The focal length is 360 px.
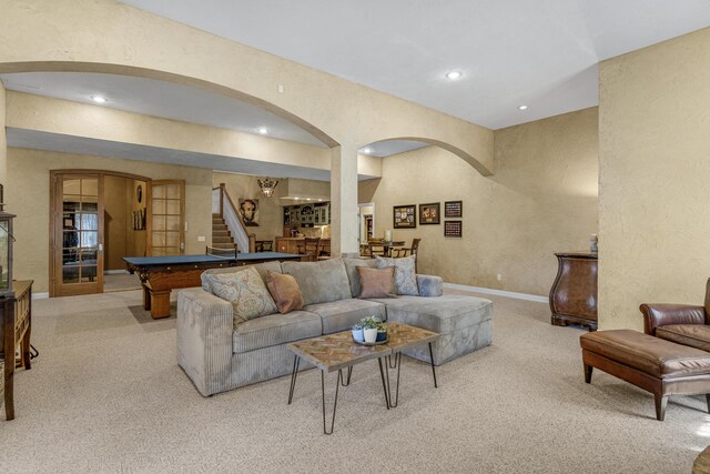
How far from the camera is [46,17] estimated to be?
283cm

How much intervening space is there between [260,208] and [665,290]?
38.3 ft

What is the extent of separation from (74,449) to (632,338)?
151 inches

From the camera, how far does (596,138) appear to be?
5703mm

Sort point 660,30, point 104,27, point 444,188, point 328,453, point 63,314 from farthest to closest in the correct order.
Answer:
point 444,188 → point 63,314 → point 660,30 → point 104,27 → point 328,453

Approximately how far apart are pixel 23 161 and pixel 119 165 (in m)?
1.46

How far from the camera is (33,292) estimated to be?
6508mm

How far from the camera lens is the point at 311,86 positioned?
444cm

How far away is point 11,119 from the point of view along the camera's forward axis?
4941mm

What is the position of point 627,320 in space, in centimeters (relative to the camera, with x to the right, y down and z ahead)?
(313, 96, 408)

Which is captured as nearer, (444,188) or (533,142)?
(533,142)

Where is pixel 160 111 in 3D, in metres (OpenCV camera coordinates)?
(-3.16, -2.04, 5.77)

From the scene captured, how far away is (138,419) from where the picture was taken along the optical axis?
2.38 m

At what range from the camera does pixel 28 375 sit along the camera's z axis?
3.08 metres

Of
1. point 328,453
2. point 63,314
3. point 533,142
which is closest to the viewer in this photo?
point 328,453

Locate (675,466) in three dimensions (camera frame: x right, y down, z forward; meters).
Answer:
(1.71, 1.23, 1.90)

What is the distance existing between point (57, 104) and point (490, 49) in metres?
6.05

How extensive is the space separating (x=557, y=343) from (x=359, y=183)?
7.11 metres

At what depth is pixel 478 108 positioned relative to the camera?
584 cm

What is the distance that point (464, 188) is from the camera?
7633 millimetres

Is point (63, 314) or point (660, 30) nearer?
point (660, 30)

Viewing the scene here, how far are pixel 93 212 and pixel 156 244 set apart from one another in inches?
51.8

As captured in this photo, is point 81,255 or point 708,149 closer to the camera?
point 708,149
